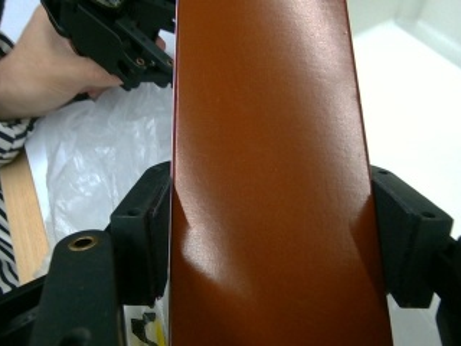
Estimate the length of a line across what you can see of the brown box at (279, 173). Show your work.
Actual span ≈ 5.4 cm
Edge pixels: (175, 173), (368, 173)
Span in the image = 368 - 175 = 193 px
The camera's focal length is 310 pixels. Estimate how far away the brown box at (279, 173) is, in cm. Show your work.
Depth = focal length × actual span / span in the image = 310 × 5.4 / 193 = 8.7 cm
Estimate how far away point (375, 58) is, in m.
0.29
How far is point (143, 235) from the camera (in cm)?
7.0
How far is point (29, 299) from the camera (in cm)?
6.6
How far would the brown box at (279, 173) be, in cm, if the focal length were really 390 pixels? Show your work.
Depth = focal length × actual span / span in the image = 390 × 5.4 / 193 = 10.9 cm
